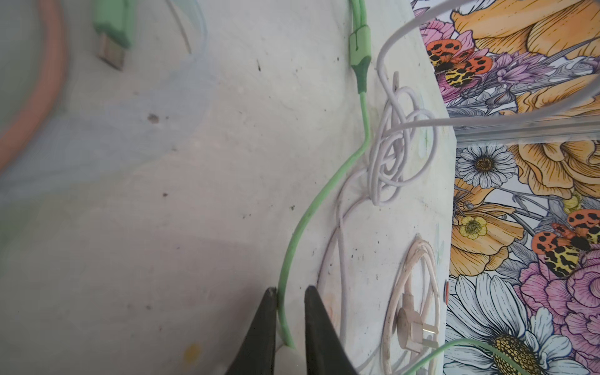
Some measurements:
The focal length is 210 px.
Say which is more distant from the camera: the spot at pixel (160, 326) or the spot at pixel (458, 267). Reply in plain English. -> The more distant is the spot at pixel (458, 267).
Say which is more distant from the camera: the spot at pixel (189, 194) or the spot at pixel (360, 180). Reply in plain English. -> The more distant is the spot at pixel (360, 180).
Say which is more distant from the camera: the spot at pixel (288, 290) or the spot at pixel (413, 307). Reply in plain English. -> The more distant is the spot at pixel (413, 307).
